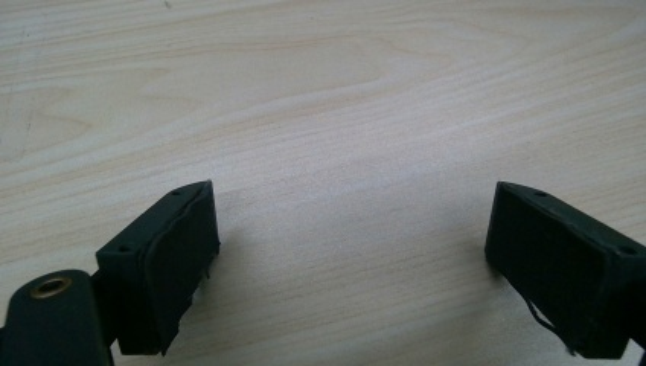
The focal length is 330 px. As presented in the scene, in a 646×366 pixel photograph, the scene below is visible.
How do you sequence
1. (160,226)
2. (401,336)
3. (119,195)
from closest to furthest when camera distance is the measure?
(160,226) < (401,336) < (119,195)

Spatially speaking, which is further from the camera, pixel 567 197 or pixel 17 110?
pixel 17 110

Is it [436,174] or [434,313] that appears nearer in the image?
[434,313]

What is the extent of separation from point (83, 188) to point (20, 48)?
0.09 m

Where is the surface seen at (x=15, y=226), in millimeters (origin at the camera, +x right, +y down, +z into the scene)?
(-101, 15, 108)

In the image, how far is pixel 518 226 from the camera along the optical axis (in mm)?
74

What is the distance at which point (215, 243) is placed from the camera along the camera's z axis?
100mm

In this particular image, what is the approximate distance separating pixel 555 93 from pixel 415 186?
74mm

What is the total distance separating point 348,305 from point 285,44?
111mm

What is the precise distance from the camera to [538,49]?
0.466ft

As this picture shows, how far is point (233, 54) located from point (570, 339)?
146 mm

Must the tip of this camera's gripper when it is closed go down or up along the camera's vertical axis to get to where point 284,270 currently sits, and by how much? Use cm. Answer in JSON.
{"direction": "down", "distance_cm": 2.0}

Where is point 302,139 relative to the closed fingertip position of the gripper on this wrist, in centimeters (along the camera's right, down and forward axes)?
(-1.8, -2.2, 0.9)

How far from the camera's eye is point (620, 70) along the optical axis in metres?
0.14

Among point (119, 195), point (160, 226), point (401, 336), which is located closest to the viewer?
point (160, 226)

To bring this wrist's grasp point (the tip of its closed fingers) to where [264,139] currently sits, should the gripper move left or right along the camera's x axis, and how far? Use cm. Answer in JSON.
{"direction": "left", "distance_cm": 3.2}

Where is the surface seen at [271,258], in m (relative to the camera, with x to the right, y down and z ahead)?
(-0.015, 0.024, 0.102)

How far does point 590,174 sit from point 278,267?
0.11 meters

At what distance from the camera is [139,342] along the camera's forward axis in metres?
0.07

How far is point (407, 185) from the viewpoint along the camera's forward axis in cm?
11.2

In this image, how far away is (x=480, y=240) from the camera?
0.339 ft

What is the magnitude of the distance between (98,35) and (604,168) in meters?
0.21

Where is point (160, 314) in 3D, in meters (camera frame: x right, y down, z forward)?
(-0.032, 0.027, 0.066)

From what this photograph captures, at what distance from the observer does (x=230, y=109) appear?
12.9 cm

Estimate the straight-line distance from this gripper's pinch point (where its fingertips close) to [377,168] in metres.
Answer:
0.01

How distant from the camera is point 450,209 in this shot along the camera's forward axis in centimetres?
10.8

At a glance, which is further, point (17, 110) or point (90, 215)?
point (17, 110)
